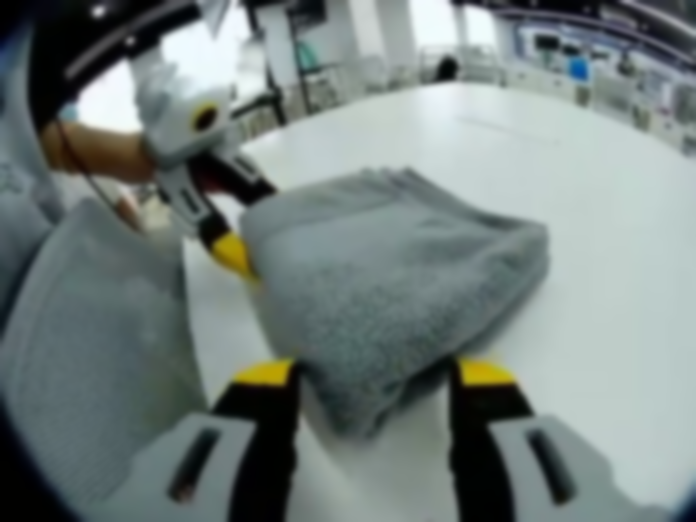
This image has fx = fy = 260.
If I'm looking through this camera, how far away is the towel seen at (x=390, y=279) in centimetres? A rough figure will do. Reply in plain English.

The towel seen at (x=390, y=279) is at a depth of 14 cm.

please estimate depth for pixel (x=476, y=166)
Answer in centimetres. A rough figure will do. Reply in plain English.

Measured from the camera, pixel (x=476, y=166) is 30 cm away.

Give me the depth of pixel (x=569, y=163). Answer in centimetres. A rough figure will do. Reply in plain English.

Along the camera's viewing axis, pixel (x=569, y=163) is 26 cm out.

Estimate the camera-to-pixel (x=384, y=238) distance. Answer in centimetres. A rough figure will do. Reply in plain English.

The camera sees pixel (x=384, y=238) at a depth of 17 cm.

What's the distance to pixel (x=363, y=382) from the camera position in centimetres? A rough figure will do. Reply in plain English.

Pixel (x=363, y=382) appears at a camera distance of 10 cm.

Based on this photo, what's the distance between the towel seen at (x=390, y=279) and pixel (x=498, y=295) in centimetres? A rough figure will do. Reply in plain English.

The segment joining the towel seen at (x=390, y=279) and pixel (x=498, y=295) has a length of 6 cm.

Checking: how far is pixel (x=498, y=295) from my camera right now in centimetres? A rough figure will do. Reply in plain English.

The estimated depth of pixel (x=498, y=295) from the camera is 12 cm.

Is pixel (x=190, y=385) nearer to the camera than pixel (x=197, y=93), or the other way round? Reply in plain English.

Measured from the camera, the closer of pixel (x=197, y=93) and pixel (x=190, y=385) is pixel (x=197, y=93).

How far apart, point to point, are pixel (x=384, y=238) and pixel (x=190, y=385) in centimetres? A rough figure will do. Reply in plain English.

Straight-line distance, pixel (x=384, y=238) to pixel (x=190, y=385): 19 cm.

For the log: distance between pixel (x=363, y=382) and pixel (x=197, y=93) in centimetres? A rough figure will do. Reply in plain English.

In the real scene, pixel (x=363, y=382) and pixel (x=197, y=93) are separated by 21 cm, point to point.

